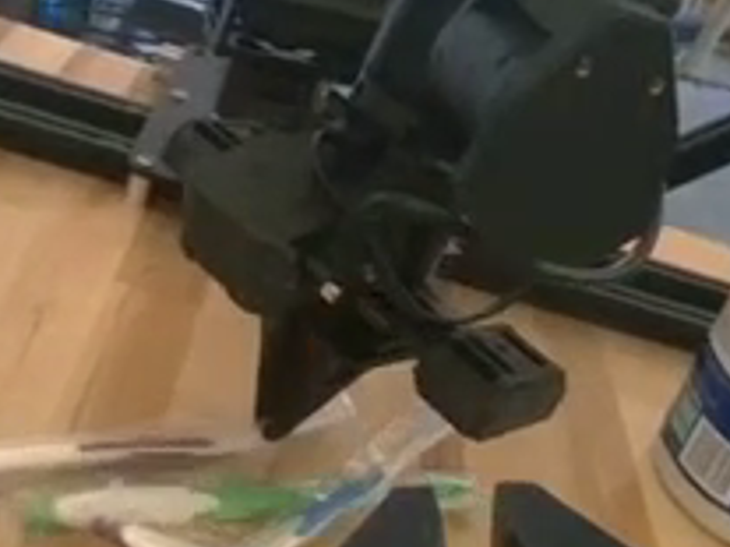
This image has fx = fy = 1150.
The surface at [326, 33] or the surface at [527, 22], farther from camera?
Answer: The surface at [326, 33].
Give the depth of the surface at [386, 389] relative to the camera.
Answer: The camera is 537 mm from the surface at [386, 389].
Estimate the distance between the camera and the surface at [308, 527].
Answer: 435 mm from the camera.
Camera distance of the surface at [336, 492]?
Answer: It's roughly 459 mm from the lens.
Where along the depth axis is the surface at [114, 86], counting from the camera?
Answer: That's 729 mm.
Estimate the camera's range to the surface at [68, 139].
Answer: Roughly 625 mm from the viewpoint.
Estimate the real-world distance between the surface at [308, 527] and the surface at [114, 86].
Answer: It comes to 390 mm.
